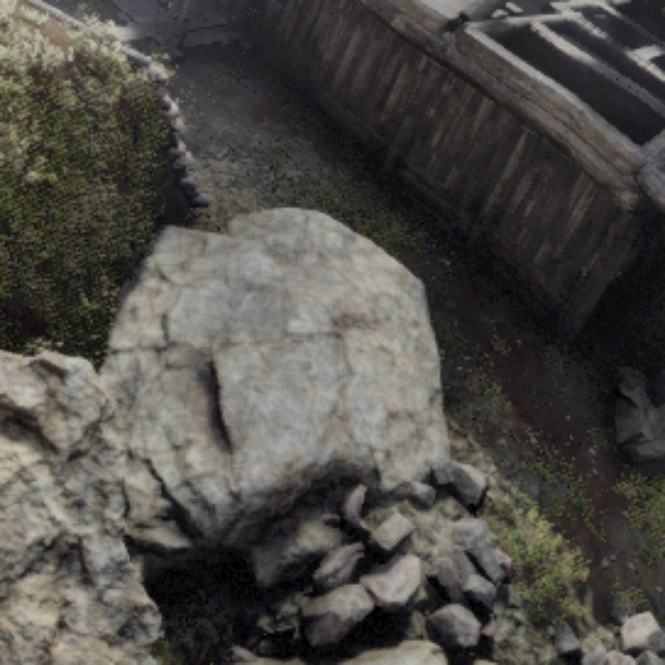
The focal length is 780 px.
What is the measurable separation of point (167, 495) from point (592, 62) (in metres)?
11.6

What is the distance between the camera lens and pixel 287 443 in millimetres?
10035

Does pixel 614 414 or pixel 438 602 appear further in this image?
pixel 614 414

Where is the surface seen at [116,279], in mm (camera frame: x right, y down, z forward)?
(-3003, -815, 11484)

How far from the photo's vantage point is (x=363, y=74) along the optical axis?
626 inches

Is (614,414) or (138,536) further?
(614,414)

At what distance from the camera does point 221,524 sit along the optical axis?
9448 mm

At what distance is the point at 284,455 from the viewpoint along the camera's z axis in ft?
32.3

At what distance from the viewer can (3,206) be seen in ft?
30.8

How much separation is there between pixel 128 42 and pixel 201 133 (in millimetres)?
2888

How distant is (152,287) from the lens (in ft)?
38.3

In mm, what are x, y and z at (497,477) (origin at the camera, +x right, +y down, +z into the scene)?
(2602, 2188, 12242)

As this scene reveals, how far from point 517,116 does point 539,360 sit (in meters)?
4.52

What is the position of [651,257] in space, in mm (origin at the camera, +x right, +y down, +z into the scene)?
(6645, -1570, 15529)

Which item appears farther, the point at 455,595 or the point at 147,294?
the point at 147,294

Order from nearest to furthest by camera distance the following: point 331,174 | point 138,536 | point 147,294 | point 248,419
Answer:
point 138,536 < point 248,419 < point 147,294 < point 331,174

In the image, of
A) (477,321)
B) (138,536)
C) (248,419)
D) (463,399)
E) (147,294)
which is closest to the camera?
(138,536)

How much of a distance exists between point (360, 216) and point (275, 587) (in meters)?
7.53

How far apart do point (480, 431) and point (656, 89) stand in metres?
8.97

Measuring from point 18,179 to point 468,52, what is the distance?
8.43 metres

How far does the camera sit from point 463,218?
15.4 meters

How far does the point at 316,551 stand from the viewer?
9.99 meters

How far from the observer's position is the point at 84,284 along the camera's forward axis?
10779 mm
